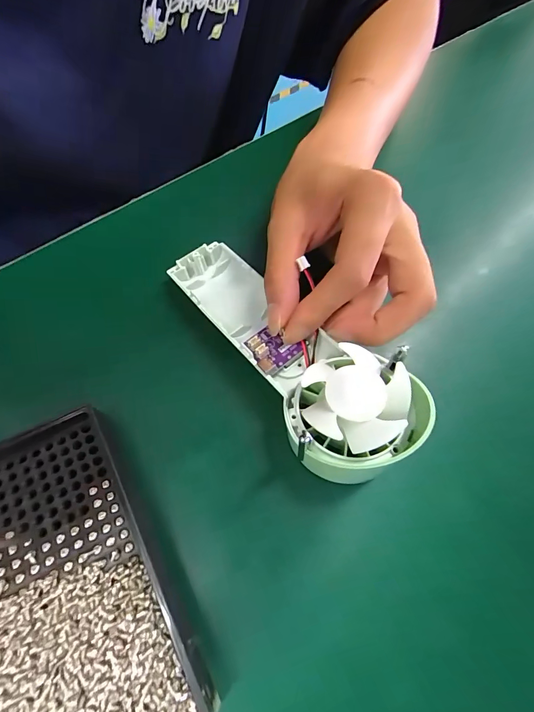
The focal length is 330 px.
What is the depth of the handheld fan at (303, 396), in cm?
18.5
